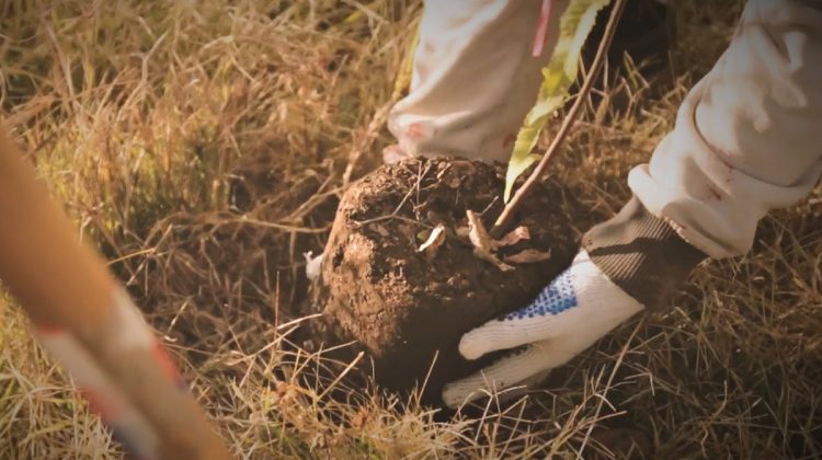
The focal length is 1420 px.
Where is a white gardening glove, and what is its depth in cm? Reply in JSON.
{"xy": [544, 331], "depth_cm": 112.6}
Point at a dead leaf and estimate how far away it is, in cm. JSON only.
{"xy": [482, 241], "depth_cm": 112.7}
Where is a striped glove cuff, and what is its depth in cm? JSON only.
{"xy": [641, 254], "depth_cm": 110.5}
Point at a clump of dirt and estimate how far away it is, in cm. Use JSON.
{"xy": [436, 280], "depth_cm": 112.3}
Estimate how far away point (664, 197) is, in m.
1.065
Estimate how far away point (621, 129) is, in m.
1.410
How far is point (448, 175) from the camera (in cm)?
117.3
